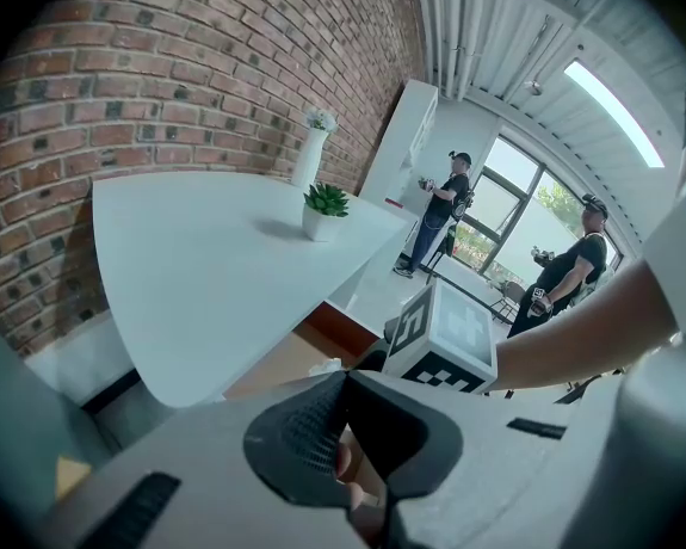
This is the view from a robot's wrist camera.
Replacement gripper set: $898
Depth ordering question: pixel (294, 241) in front of the drawer seen at (307, 337) relative to the camera? Yes or no?
yes
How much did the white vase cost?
Can't tell from the photo.
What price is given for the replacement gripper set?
The replacement gripper set is priced at $898.
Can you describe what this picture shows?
A wide-angle view past a black gripper shows a white table with a potted plant and a vase of flowers beside a brick wall, with two people in dark clothes and headgear standing near a window.
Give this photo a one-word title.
Workspace
Given pixel (181, 312) and pixel (484, 155), return the one farther from the camera.
pixel (484, 155)
